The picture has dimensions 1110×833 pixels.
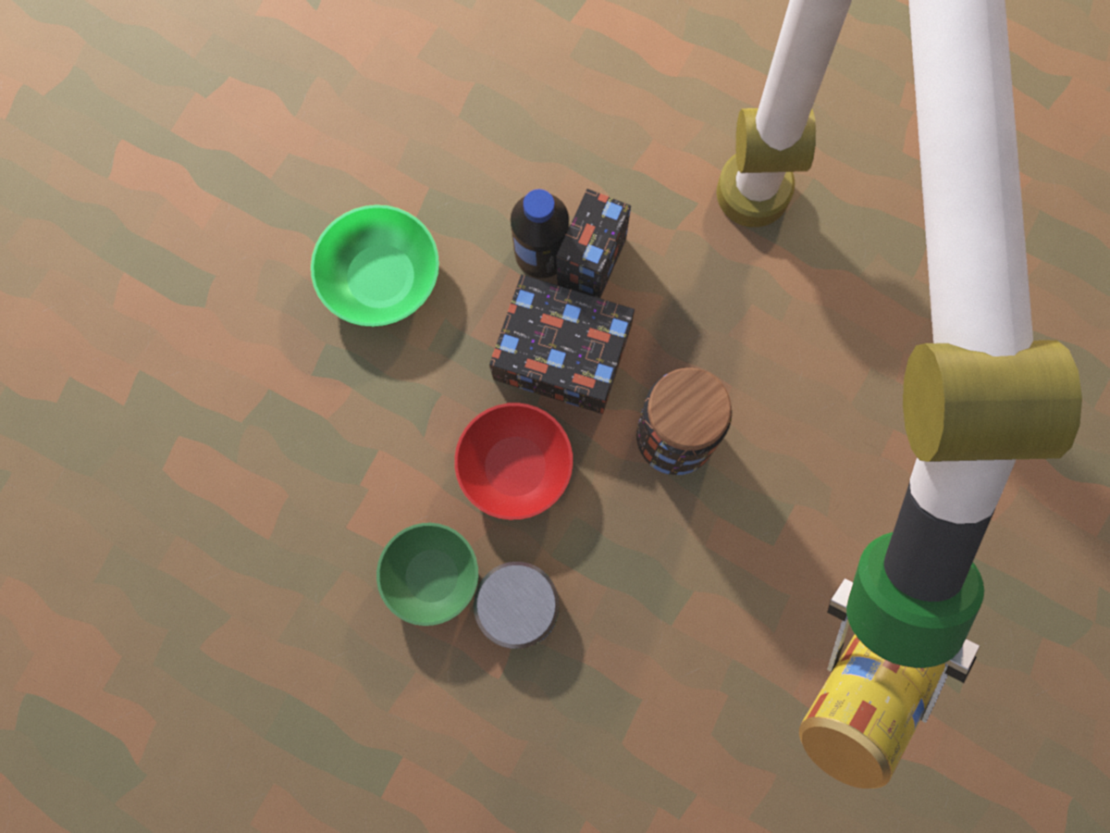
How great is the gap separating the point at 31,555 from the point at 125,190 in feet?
1.357

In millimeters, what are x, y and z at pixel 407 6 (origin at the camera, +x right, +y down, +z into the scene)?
(-173, -480, 1205)

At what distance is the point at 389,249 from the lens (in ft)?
3.721

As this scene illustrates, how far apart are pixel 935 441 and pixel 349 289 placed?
29.58 inches

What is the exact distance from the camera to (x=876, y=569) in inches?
25.10

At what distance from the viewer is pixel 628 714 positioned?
40.41 inches

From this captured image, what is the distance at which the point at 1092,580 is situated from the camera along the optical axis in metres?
1.050

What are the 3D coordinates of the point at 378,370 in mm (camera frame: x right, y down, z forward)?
(-190, -49, 1108)

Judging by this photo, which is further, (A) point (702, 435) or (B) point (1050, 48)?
(B) point (1050, 48)

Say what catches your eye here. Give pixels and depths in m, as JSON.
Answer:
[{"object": "bowl", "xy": [426, 574], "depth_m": 1.056}, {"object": "box", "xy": [561, 343], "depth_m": 1.048}]

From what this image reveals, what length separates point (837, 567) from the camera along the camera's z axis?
3.464 feet

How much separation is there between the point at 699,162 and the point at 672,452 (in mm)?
376

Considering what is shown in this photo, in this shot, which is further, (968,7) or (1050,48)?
(1050,48)

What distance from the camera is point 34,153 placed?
1170 millimetres

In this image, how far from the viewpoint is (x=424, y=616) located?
103.0 cm

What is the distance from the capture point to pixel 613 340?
1048 millimetres

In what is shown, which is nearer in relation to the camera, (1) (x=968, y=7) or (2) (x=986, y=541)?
(1) (x=968, y=7)

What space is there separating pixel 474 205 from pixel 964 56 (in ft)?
2.259
